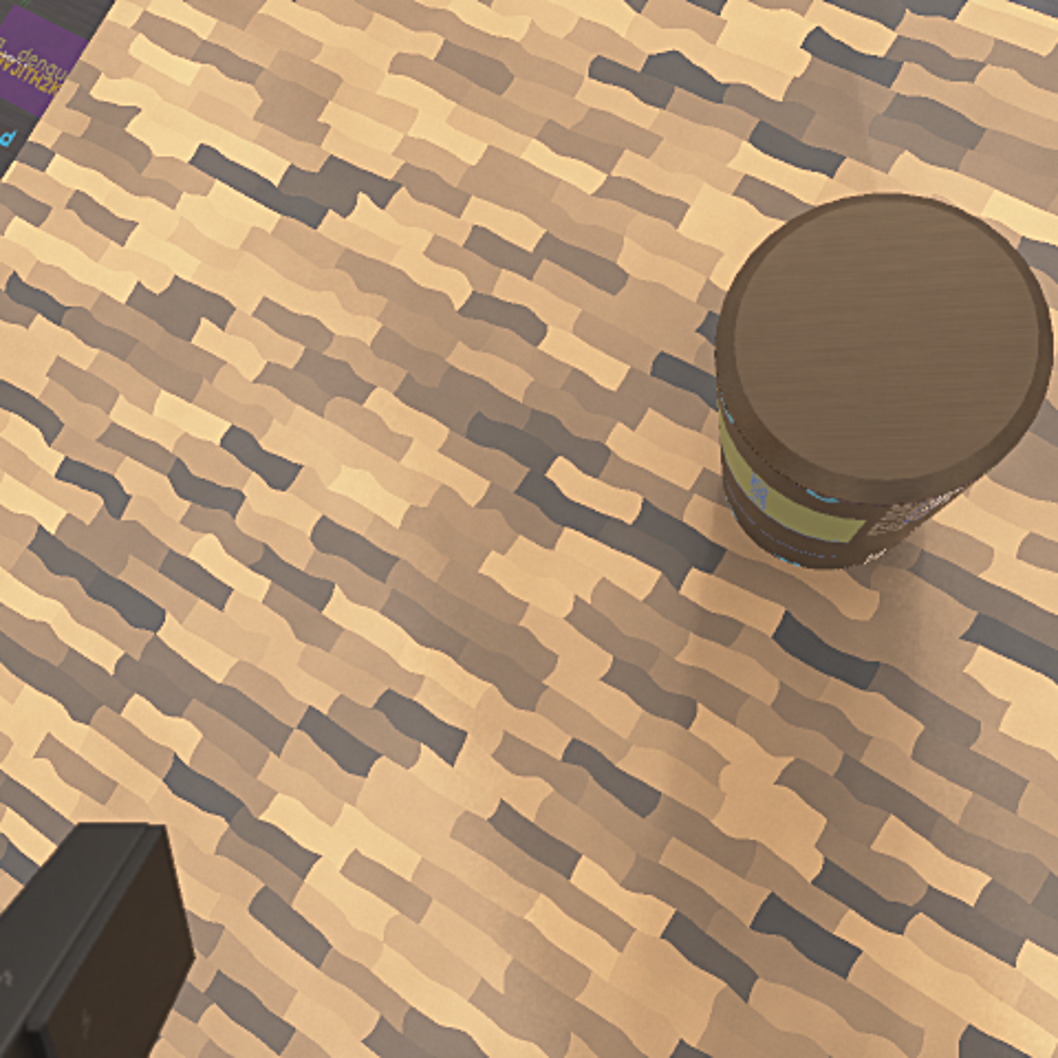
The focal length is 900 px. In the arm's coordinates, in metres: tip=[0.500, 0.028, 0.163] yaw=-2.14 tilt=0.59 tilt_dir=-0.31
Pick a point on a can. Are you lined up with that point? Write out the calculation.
Can: pixel (873, 373)
Spot straight below the gripper: (714, 746)
Gap right in the image: about 0.035 m
Gap up in the image: about 0.082 m
Image right, in the arm's axes = (cos(yaw), sin(yaw)) = (cos(-2.14), sin(-2.14)) = (-0.539, -0.842)
Image up, in the arm's axes = (-sin(yaw), cos(yaw)) = (0.842, -0.539)
Move = gap right * image right + gap up * image up = 0.035 * (-0.539, -0.842) + 0.082 * (0.842, -0.539) = (0.050, -0.074) m
Target = tip + move = (0.500, 0.028) + (0.050, -0.074) = (0.550, -0.046) m
Length of the move = sqrt(0.050^2 + (-0.074)^2) = 0.089 m
Lined up (within 0.02 m)? 0.089 >= 0.02, so no
